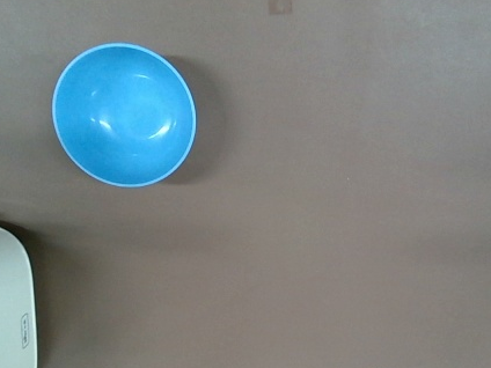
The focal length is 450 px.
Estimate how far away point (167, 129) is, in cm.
47.0
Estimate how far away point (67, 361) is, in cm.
56.6
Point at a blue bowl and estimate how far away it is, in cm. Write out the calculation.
Location: (122, 105)
Edge pixels: (123, 43), (123, 186)
Size in pixels = 186 - 43 = 143 px
Physical size ≈ 13.6 cm
Distance from the camera = focal length × physical size / size in pixels = 450 × 13.6 / 143 = 42.8 cm
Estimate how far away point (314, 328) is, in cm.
55.9
